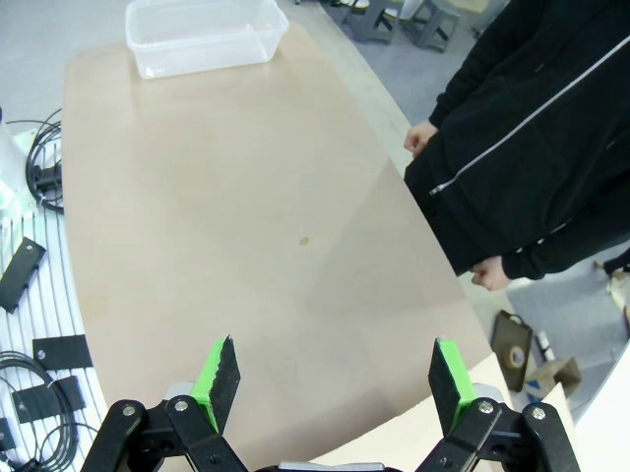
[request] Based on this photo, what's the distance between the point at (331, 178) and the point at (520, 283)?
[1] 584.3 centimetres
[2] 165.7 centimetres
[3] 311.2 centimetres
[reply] [2] 165.7 centimetres
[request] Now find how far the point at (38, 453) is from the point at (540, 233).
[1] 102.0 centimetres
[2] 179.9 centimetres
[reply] [1] 102.0 centimetres
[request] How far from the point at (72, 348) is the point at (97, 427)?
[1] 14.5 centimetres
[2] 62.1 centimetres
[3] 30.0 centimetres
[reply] [1] 14.5 centimetres
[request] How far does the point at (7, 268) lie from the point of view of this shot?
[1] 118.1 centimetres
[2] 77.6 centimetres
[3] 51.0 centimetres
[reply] [3] 51.0 centimetres
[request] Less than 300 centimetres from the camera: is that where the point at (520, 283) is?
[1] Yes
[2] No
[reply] [1] Yes
